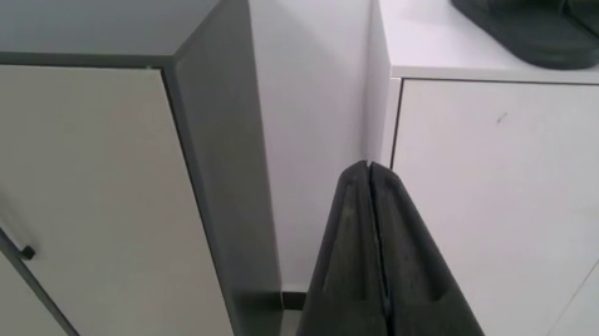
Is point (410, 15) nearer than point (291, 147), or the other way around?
point (410, 15)

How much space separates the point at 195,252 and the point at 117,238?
69 mm

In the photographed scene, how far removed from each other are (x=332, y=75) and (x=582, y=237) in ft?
0.985

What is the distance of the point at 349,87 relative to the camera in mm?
478

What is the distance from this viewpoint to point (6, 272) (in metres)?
0.425

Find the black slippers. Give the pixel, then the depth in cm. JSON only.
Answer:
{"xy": [575, 13], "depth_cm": 29.2}

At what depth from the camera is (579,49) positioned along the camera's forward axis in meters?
0.247

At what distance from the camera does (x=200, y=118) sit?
31.5 centimetres

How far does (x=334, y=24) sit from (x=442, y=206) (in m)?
0.227

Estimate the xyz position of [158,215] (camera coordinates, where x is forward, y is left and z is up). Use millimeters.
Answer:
(350, 116, -40)

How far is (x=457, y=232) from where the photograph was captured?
342 millimetres

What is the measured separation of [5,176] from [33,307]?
198mm

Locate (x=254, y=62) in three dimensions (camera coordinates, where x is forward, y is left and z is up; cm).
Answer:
(47.1, 4.9, 11.7)

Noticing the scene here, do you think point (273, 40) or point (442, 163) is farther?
point (273, 40)

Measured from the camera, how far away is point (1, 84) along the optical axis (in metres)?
0.293

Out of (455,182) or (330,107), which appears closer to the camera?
(455,182)

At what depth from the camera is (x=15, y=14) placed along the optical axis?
0.331 meters

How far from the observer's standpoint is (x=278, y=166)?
567mm
